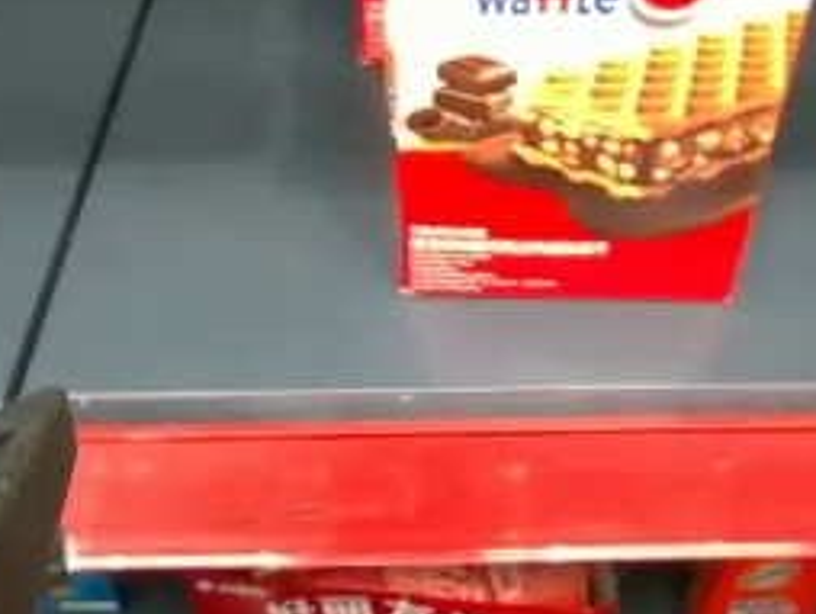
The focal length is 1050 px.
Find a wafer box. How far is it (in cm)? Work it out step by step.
Position in the image: (602, 75)
Opposite edges: (390, 91), (788, 91)
Size in pixels = 788 - 390 = 398 px
Actual size ~ 9.7 cm
Distance from the camera = focal length * actual size / size in pixels = 1050 * 9.7 / 398 = 25.6 cm
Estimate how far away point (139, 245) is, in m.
0.33
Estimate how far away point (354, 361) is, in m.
0.29
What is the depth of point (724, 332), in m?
0.29
